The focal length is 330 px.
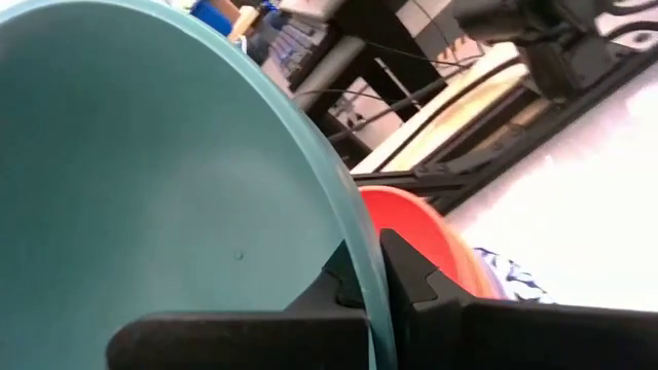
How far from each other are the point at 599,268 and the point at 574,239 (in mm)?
27

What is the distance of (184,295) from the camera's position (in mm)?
148

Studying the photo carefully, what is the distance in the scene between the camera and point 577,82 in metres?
0.288

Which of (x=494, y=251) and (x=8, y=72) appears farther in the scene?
(x=494, y=251)

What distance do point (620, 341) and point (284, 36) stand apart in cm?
97.9

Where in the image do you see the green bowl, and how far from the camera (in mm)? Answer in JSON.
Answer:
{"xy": [154, 185], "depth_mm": 143}

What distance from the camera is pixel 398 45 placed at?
644 millimetres

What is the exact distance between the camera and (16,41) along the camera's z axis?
0.103m

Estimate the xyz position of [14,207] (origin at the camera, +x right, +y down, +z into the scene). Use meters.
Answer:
(-0.130, 0.008, 0.134)

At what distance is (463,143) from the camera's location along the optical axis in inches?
13.77

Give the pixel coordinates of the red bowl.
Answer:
[422,231]

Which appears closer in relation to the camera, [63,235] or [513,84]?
[63,235]

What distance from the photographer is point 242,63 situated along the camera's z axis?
0.074 metres

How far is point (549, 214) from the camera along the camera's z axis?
0.272m

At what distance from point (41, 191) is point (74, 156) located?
0.021 metres

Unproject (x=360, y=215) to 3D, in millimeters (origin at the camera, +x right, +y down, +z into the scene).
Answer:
(6, 7, 76)

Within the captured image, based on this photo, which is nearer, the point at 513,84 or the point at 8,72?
the point at 8,72

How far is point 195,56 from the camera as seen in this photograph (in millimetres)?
100

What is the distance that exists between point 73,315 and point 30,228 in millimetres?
42
